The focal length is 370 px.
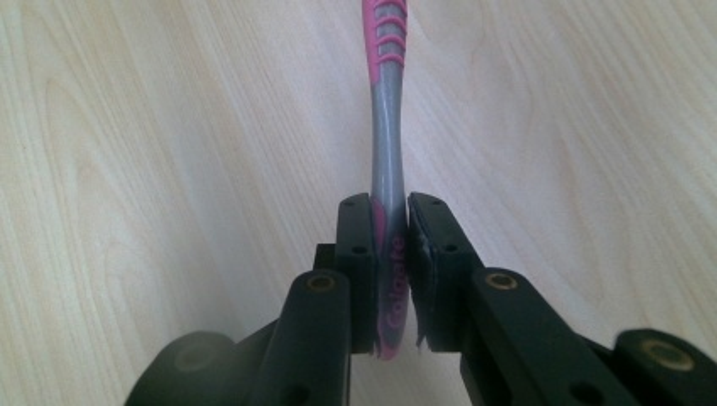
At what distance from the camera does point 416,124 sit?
0.158 metres

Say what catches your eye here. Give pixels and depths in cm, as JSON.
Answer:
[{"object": "toothbrush", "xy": [386, 153], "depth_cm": 8.4}]

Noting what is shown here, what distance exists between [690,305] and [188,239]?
0.204m

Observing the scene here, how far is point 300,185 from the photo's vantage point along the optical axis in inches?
6.14

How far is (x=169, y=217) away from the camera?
0.156 meters

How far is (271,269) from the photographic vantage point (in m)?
0.152

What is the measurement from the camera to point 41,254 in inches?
6.11

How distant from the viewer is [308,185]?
15.6 cm

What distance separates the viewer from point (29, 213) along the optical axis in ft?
0.517

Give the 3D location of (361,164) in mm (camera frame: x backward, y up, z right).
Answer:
(-156, 16, 1)

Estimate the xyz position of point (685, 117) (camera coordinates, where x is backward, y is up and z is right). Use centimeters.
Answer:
(-15.4, 3.6, 13.8)

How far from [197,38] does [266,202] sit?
8.3cm

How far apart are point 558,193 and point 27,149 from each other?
0.755 feet

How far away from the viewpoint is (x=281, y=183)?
156 millimetres

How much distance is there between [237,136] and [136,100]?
5.0 cm
